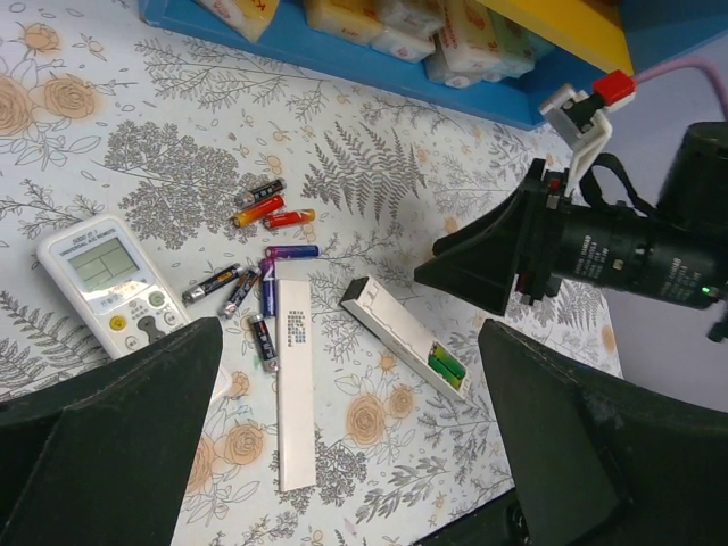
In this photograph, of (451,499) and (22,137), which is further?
(451,499)

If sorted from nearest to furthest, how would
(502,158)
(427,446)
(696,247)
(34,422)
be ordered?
(34,422)
(696,247)
(427,446)
(502,158)

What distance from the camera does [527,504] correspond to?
0.110 metres

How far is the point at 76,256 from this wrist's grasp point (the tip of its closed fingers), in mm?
180

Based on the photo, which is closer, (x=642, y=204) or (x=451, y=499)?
(x=642, y=204)

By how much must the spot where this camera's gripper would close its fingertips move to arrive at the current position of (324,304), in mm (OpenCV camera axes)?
(-23, 4, 213)

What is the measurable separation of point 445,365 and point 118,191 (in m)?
0.293

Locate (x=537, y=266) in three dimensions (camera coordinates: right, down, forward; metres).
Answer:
(0.132, -0.008, 0.322)

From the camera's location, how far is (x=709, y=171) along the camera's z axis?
0.850 feet

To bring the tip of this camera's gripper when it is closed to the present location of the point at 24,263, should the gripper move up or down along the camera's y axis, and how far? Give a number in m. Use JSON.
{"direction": "up", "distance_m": 0.026}

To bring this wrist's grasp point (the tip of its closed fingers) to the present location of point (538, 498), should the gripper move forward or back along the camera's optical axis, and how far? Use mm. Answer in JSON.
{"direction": "back", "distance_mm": 45}

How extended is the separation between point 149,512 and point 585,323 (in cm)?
63.7

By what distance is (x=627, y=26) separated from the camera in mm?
515

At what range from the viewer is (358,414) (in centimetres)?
36.1

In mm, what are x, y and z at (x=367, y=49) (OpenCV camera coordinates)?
(13, -223, 435)

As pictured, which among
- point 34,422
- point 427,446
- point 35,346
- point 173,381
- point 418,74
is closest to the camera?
point 34,422

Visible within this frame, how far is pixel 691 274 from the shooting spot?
29.0cm

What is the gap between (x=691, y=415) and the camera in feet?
0.232

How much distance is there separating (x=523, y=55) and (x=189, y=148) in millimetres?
405

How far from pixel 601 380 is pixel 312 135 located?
34.1 cm

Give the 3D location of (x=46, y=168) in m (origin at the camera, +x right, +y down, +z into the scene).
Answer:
(-0.183, -0.064, 0.261)

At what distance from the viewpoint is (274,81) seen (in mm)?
375

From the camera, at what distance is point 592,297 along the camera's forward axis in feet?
2.128

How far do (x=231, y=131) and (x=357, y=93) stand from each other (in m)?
0.149

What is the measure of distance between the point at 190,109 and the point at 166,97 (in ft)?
0.058

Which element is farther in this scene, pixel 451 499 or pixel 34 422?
pixel 451 499

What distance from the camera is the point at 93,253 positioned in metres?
0.248
